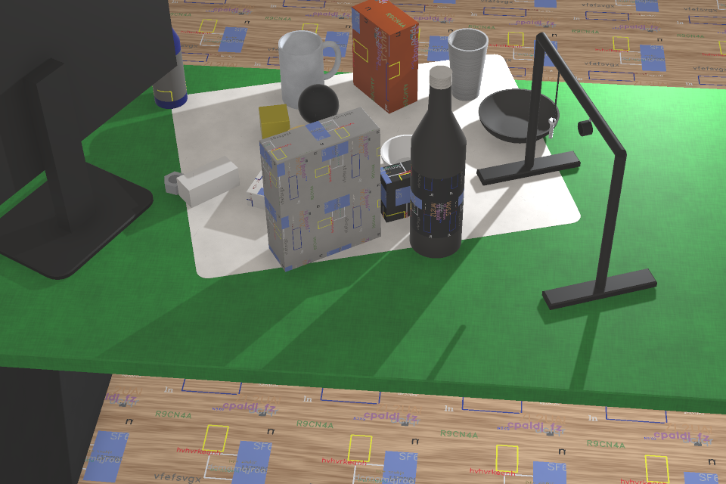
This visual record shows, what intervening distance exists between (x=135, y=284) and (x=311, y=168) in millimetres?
313

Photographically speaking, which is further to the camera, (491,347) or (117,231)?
(117,231)

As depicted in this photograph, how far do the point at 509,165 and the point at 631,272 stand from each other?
11.15 inches

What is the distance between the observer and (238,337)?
5.678 ft

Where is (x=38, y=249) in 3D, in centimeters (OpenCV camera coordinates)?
(-47.1, 1.0, 185.0)

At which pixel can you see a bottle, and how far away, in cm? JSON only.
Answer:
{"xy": [437, 173], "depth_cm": 172.8}

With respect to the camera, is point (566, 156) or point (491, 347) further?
point (566, 156)

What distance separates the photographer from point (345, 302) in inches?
69.89

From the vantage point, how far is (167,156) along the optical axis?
201.7 centimetres

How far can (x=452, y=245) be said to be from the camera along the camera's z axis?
1.830m

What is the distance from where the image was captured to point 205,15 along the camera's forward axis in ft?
12.068

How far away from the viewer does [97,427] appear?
2583 mm

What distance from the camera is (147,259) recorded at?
1846mm

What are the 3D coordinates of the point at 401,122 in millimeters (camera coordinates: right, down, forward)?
(62, -194, 2069)

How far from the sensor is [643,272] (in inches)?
70.56

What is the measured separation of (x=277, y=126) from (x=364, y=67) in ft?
0.626

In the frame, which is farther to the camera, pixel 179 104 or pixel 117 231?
pixel 179 104

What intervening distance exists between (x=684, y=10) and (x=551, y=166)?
1.891 metres

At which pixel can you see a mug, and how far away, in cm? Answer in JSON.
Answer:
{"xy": [303, 63], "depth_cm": 203.6}
